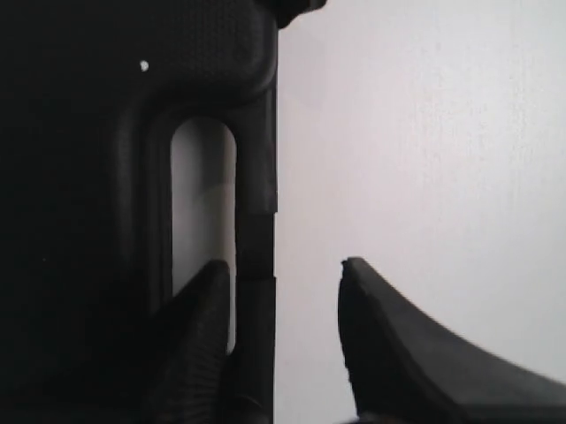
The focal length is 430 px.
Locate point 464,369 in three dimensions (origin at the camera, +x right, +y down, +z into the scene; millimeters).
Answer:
(27, 26, 65)

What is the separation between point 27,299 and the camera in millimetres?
123

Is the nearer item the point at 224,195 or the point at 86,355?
the point at 86,355

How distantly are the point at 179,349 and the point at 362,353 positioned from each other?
4.5 centimetres

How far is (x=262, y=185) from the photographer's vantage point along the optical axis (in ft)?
0.47

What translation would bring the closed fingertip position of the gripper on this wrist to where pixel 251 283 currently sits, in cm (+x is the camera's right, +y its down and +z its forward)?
(-1.1, -0.3, 2.1)

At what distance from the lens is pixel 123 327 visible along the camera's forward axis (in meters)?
0.13

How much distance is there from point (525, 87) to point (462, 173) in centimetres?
4.5

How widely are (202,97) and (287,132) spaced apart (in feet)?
0.22

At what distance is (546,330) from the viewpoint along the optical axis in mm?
201

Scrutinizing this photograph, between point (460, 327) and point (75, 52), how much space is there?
7.29 inches

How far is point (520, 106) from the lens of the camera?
7.41 inches

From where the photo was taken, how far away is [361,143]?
18.5 centimetres

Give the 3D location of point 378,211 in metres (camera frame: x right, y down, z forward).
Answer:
(0.042, 0.008, 0.189)

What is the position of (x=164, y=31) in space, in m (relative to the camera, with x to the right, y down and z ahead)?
(-0.031, -0.043, 0.116)

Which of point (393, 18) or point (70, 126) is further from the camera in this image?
point (393, 18)

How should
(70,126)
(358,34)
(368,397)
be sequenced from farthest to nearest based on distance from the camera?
(358,34) → (70,126) → (368,397)

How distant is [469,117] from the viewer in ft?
0.61

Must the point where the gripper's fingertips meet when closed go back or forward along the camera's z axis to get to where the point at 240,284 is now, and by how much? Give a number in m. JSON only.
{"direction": "forward", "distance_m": 0.024}

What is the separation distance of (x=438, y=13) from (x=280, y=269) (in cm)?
12.6

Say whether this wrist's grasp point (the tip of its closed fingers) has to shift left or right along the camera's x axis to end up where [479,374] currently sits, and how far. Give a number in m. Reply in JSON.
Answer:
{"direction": "right", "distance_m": 0.027}

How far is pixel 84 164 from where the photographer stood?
12.0 centimetres

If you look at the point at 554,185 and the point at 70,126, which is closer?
the point at 70,126

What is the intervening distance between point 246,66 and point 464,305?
147 mm

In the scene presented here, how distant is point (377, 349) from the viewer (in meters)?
0.09

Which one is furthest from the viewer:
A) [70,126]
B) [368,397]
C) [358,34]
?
[358,34]

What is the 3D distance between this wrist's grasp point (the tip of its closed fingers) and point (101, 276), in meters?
0.05
